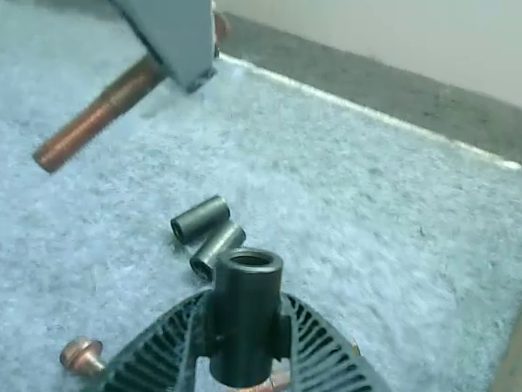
Set the gripper width for the copper bolt at (80,354): how wide is it, in m? Reply in plain English.
Answer:
That'd be about 0.017m.
Distance of the copper bolt at (80,354) from the lens, in m? Reply in plain English.
Answer:
0.192m.
